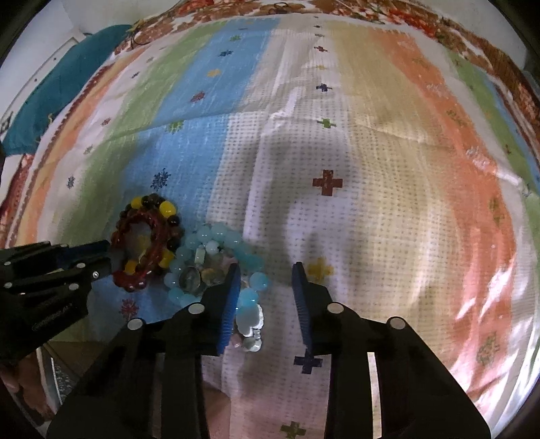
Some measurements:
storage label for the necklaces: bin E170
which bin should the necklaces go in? the necklaces should go in bin E170.
Of the two, pixel 279,119 and the striped cloth located at 354,209, which one is farther back? Pixel 279,119
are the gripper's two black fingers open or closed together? open
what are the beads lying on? a striped quilted cloth
How far do you reckon the striped cloth located at 354,209 is from pixel 385,118? A rough figure will do. Don't use digits. Ten centimetres
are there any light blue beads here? yes, there are
